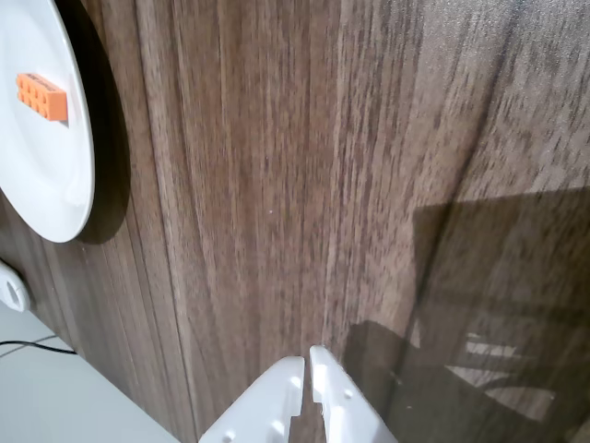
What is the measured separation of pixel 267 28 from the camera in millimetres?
119

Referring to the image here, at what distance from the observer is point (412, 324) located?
122mm

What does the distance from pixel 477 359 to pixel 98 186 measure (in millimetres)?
246

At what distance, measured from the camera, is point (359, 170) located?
11.5 centimetres

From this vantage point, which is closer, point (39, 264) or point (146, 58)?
point (146, 58)

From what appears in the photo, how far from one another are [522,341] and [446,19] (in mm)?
98

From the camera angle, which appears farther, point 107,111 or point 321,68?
point 107,111

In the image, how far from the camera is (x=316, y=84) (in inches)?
4.51

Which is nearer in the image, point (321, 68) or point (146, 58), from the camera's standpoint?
point (321, 68)

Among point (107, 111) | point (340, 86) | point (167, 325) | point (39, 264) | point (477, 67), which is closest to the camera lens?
point (477, 67)

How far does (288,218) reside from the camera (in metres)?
0.14

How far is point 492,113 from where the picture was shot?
0.288 ft

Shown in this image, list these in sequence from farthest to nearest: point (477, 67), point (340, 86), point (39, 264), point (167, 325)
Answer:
point (39, 264)
point (167, 325)
point (340, 86)
point (477, 67)

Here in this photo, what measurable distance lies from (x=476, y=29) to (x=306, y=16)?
5.3 centimetres

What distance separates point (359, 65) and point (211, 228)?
0.345ft

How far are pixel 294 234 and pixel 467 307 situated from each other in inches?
2.74

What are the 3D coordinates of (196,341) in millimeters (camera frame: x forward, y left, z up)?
(222, 51, -70)

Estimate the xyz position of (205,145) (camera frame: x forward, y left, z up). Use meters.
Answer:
(0.157, 0.032, 0.047)

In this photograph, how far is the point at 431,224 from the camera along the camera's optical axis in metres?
0.11

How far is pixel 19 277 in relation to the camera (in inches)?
17.94

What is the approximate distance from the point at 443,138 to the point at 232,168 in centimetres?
8.9

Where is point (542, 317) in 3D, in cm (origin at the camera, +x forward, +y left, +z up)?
(9.6, -8.2, -2.3)

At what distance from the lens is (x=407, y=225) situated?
0.11m
